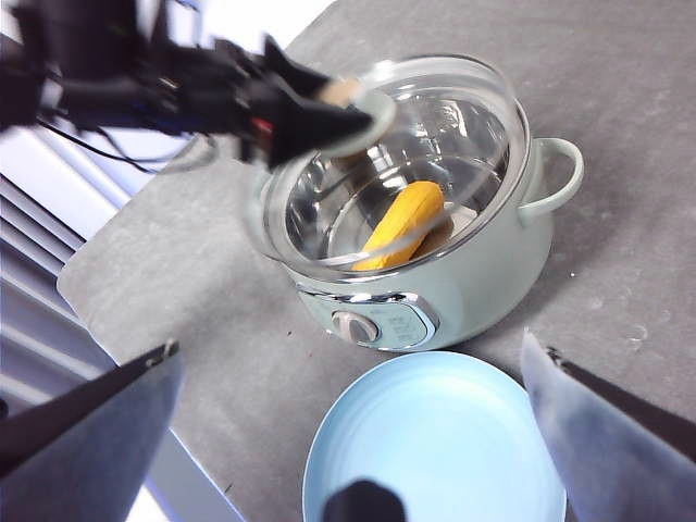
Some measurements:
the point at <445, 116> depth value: 0.471 metres
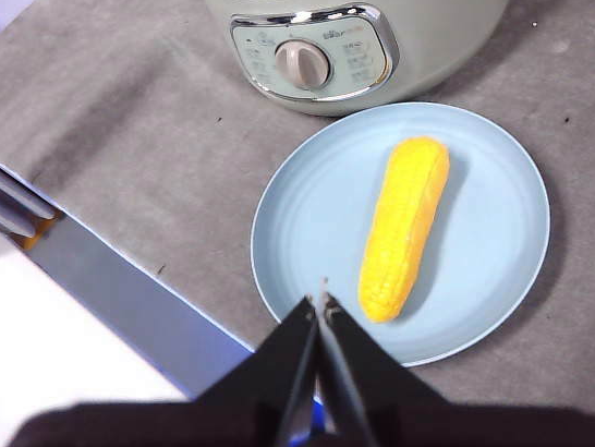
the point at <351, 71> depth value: 0.348 metres
